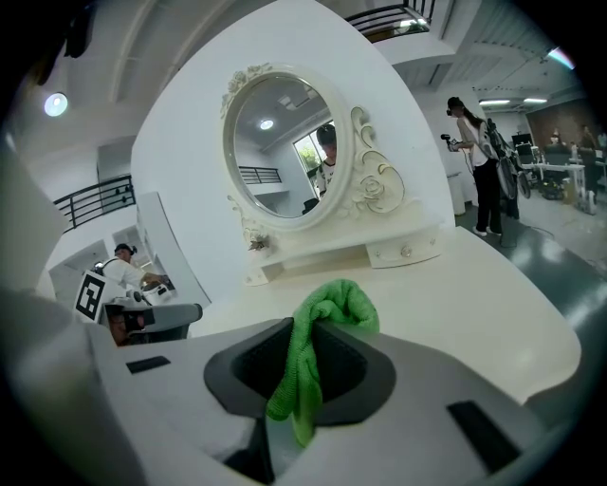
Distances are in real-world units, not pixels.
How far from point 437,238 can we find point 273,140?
0.60m

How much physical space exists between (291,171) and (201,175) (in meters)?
0.56

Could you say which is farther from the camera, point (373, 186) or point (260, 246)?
point (260, 246)

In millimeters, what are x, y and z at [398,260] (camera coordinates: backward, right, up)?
(-294, 215, -32)

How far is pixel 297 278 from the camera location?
0.49 m

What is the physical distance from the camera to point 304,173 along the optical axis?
1.536 ft

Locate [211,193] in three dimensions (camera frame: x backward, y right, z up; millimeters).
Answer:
(-659, -493, 283)

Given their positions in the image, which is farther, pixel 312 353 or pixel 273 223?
pixel 273 223

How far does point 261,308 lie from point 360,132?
56.6 cm

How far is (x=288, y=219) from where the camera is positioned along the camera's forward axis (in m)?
0.52

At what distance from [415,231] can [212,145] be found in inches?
33.65

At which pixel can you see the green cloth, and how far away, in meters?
[334,305], 0.103 meters

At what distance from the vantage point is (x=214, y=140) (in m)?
0.52

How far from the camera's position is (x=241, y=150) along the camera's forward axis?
1.734ft

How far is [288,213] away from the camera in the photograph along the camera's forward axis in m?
0.54

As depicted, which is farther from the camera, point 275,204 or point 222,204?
point 222,204

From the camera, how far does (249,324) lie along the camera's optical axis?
32.8 centimetres

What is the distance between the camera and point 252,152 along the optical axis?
0.52 meters
